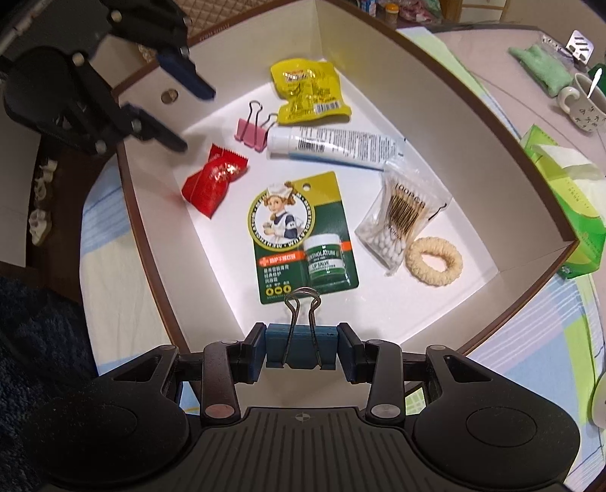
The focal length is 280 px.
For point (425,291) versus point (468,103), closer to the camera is point (468,103).
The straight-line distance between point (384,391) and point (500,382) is 3 cm.
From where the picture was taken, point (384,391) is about 7 cm away.
